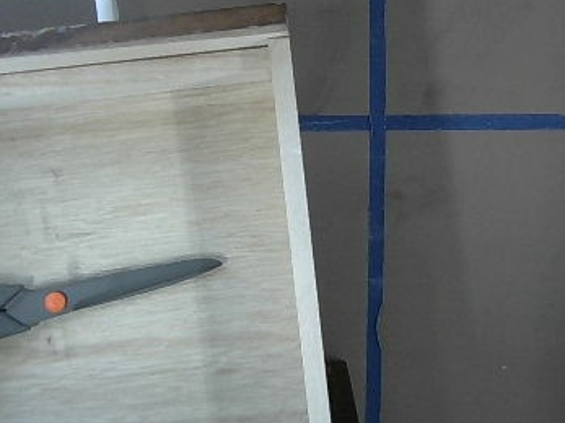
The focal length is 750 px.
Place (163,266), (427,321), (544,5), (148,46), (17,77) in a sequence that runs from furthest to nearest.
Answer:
1. (427,321)
2. (544,5)
3. (163,266)
4. (17,77)
5. (148,46)

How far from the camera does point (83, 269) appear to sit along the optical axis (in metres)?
0.38

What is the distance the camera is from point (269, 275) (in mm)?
377

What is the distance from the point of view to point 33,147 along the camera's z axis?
37.7 centimetres

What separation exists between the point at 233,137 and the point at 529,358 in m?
0.27

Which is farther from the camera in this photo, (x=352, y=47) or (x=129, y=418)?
(x=352, y=47)

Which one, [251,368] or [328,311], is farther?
[328,311]

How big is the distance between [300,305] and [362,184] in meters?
0.17

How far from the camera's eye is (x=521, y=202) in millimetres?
482

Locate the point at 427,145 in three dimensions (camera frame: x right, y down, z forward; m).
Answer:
(0.093, -0.042, 0.478)

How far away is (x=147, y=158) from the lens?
0.38 metres

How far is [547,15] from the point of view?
1.517ft

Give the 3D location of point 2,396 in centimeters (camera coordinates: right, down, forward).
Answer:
(-13.7, 9.1, 38.2)

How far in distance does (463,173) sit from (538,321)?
0.371 feet

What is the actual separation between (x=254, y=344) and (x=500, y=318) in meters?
0.20

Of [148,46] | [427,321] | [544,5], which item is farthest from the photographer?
[427,321]

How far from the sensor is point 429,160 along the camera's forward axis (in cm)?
47.9

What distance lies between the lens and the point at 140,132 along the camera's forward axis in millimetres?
376

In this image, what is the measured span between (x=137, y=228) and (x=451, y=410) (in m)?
0.26

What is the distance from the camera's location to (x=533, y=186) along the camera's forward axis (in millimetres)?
480

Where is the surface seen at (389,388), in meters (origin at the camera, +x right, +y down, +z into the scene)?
(0.072, 0.119, 0.505)

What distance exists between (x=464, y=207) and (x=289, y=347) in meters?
0.17

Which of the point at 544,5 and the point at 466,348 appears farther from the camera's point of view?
the point at 466,348
